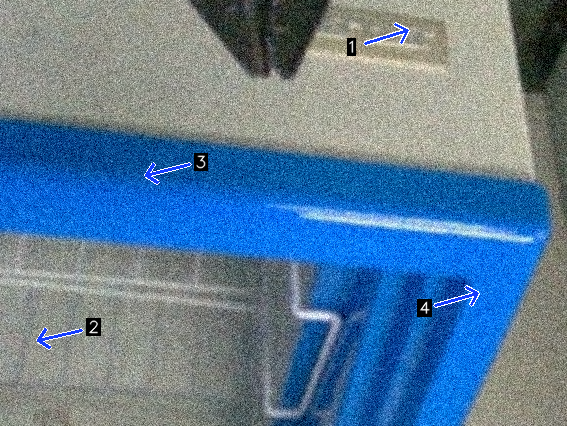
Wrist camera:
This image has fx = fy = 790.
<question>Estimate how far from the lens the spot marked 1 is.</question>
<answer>11.4 inches</answer>
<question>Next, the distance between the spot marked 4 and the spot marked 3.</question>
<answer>4.6 inches</answer>
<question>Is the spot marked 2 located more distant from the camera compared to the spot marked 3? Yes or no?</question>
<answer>yes</answer>
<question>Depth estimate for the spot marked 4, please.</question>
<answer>10.4 inches</answer>
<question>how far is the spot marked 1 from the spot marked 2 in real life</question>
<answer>22.6 inches</answer>
